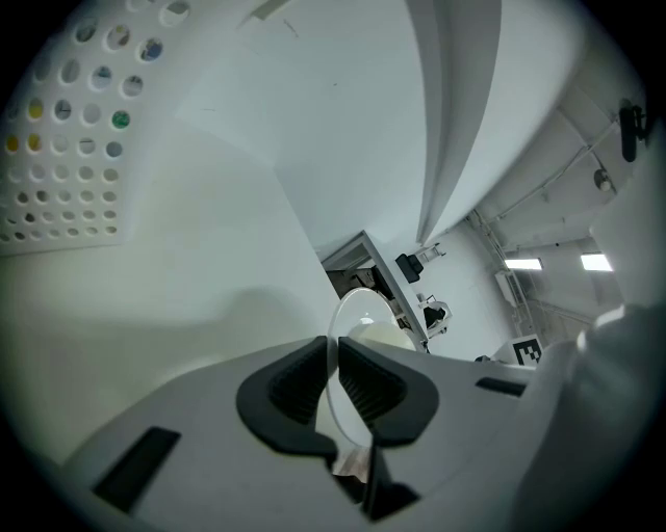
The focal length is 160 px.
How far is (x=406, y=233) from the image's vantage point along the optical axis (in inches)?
86.21

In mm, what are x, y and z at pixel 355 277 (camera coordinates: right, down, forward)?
(367, 298, 2547)

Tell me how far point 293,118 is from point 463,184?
1.221 metres

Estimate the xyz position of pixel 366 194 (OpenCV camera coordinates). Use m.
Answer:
(0.181, -0.350, 0.798)

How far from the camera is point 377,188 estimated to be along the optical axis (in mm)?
791

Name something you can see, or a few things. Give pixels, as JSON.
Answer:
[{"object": "food", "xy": [385, 336]}]

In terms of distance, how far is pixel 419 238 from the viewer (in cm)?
343.3

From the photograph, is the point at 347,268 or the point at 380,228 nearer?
the point at 380,228

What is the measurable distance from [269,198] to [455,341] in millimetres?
5500

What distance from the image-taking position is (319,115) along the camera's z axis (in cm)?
32.9

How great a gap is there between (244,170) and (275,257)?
0.703ft

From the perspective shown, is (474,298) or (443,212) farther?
(474,298)

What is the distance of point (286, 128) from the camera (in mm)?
324

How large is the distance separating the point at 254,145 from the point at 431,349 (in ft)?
18.152

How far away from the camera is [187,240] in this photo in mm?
129

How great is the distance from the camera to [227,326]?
0.407 feet

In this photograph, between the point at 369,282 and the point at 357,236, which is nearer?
the point at 357,236

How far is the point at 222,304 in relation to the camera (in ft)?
0.430
